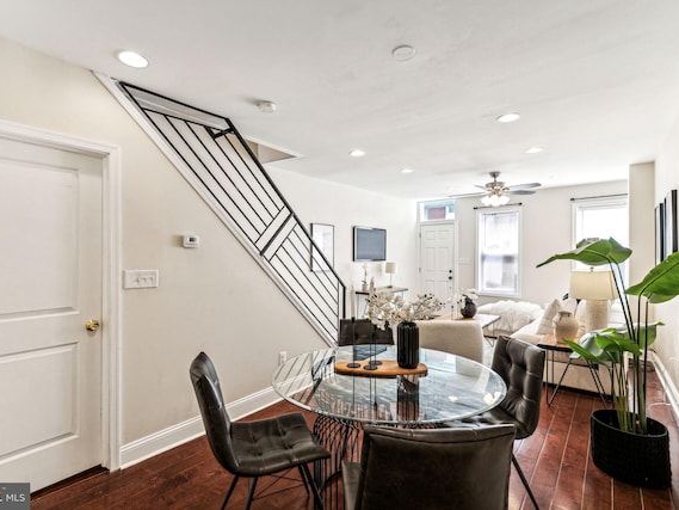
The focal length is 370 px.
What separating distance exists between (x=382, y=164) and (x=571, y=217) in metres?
3.78

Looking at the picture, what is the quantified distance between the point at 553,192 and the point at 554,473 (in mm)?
5378

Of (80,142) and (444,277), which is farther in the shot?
(444,277)

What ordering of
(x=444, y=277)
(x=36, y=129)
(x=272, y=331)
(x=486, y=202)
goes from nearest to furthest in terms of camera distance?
(x=36, y=129) → (x=272, y=331) → (x=486, y=202) → (x=444, y=277)

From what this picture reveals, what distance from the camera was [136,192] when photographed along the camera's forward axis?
2.45 m

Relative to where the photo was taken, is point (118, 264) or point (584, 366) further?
point (584, 366)

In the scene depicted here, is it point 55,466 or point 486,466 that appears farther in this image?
point 55,466

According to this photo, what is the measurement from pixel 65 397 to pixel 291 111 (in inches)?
99.0

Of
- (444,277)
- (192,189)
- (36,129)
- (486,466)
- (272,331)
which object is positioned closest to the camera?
(486,466)

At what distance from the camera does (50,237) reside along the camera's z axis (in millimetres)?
2157

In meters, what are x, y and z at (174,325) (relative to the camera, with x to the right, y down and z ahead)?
(-1.21, 0.52, 2.67)

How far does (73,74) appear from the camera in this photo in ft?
7.08

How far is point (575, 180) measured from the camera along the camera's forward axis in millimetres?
5913

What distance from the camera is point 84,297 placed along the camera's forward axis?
7.54 feet

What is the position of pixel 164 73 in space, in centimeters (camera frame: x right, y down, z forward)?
(-110, -113, 228)

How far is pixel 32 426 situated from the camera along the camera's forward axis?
6.88ft

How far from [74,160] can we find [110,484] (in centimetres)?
199

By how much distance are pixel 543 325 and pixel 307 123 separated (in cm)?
335

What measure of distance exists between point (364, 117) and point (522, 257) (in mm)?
5029

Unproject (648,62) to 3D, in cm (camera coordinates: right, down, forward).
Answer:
(184, -114, 225)

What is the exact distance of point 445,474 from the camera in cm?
115

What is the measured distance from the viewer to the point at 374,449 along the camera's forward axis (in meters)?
1.15

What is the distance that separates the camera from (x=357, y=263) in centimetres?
628
